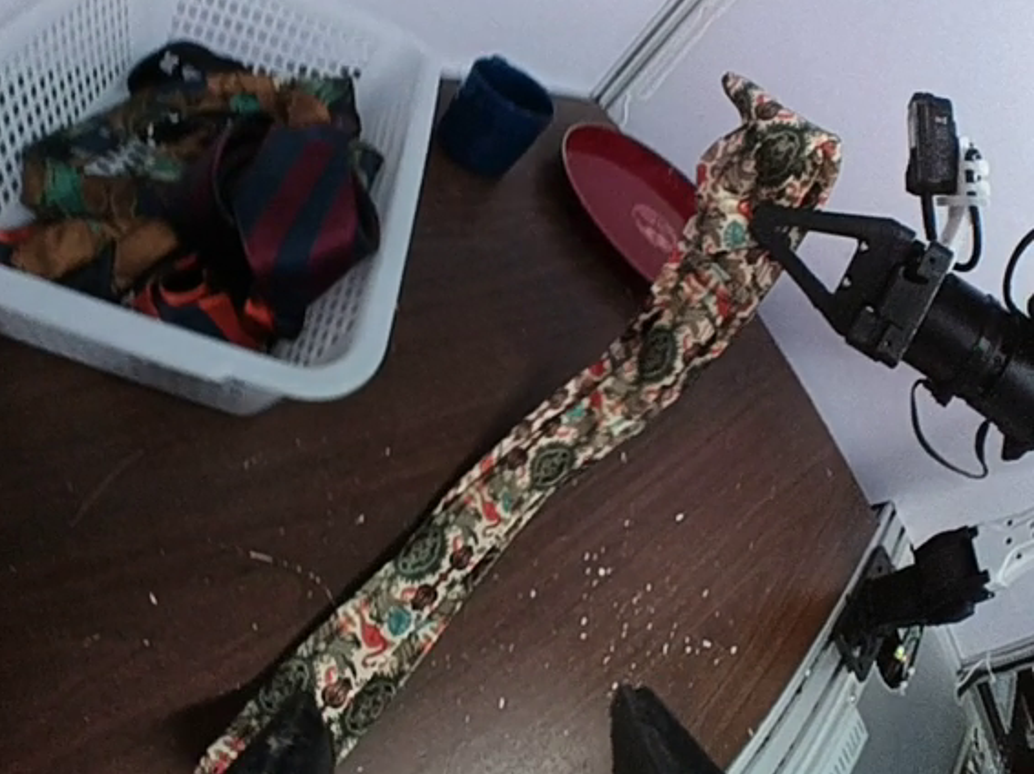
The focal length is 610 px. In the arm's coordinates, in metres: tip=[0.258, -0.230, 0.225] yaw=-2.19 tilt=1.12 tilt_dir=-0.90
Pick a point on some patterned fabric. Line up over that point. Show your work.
Patterned fabric: at (780, 159)
Where the gripper would land: (256, 743)
Offset right in the picture ≈ 0.164 m
Offset up in the picture ≈ 0.252 m
Picture right, in the arm's axes = (cos(yaw), sin(yaw)) = (cos(-2.19), sin(-2.19)) = (-0.580, -0.814)
Picture up, in the arm's axes = (-sin(yaw), cos(yaw)) = (0.814, -0.580)
Move = offset right × picture right + offset up × picture up = 0.164 × (-0.580, -0.814) + 0.252 × (0.814, -0.580) = (0.110, -0.280) m
New position = tip + move = (0.258, -0.230) + (0.110, -0.280) = (0.368, -0.510) m
Distance to move = √(0.110² + (-0.280)²) = 0.301 m
Lined up before the move (within 0.02 m)? 0.301 ≥ 0.02, so no
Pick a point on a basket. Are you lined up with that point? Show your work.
Basket: at (53, 68)
Where the gripper would land: (256, 743)
Offset right in the picture ≈ -0.228 m
Offset up in the picture ≈ 0.327 m
Picture right, in the arm's axes = (cos(yaw), sin(yaw)) = (cos(-2.19), sin(-2.19)) = (-0.580, -0.814)
Picture up, in the arm's axes = (-sin(yaw), cos(yaw)) = (0.814, -0.580)
Move = offset right × picture right + offset up × picture up = -0.228 × (-0.580, -0.814) + 0.327 × (0.814, -0.580) = (0.398, -0.004) m
New position = tip + move = (0.258, -0.230) + (0.398, -0.004) = (0.656, -0.234) m
Distance to move = √(0.398² + (-0.004)²) = 0.398 m
Lined up (within 0.02 m)? 0.398 ≥ 0.02, so no
